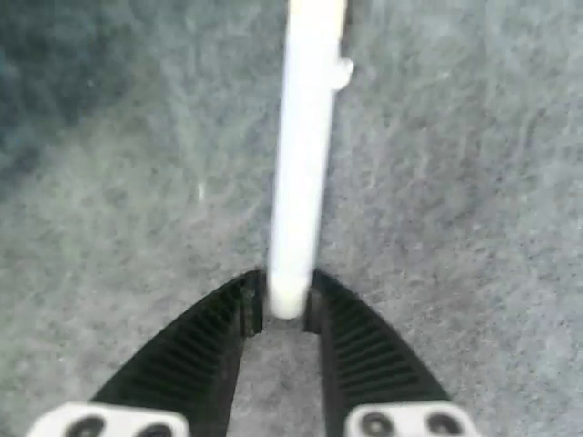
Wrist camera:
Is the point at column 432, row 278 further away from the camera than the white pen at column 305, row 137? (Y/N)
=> Y.
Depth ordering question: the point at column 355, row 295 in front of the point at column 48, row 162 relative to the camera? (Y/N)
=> N.
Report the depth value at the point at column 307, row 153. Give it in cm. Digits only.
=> 10.7
